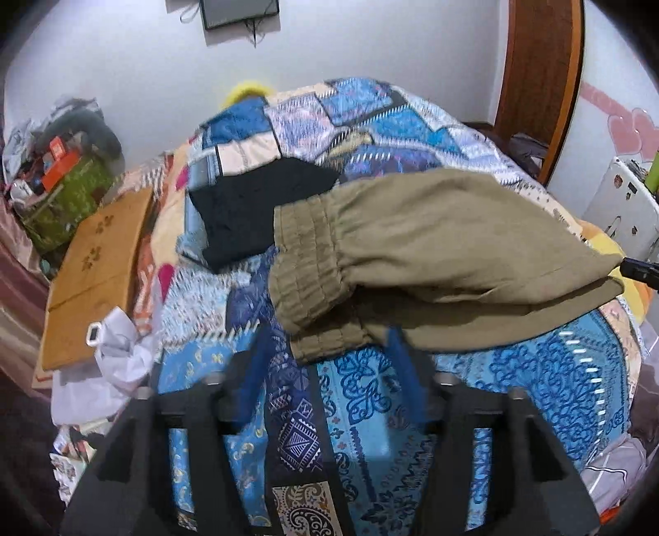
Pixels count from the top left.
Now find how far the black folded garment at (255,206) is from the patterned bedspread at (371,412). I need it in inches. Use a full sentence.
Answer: The patterned bedspread at (371,412) and the black folded garment at (255,206) sit about 15.4 inches from each other.
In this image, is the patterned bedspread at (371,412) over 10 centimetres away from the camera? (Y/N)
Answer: Y
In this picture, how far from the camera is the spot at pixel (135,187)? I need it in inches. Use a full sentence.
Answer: From the viewpoint of this photo, the spot at pixel (135,187) is 25.4 inches away.
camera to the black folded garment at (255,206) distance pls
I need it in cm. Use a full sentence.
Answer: The distance between the lens and the black folded garment at (255,206) is 43.2 centimetres.
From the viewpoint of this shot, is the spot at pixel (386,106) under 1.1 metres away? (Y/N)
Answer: Y
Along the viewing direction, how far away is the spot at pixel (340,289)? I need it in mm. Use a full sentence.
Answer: Along the camera's viewing axis, the spot at pixel (340,289) is 157 millimetres out.
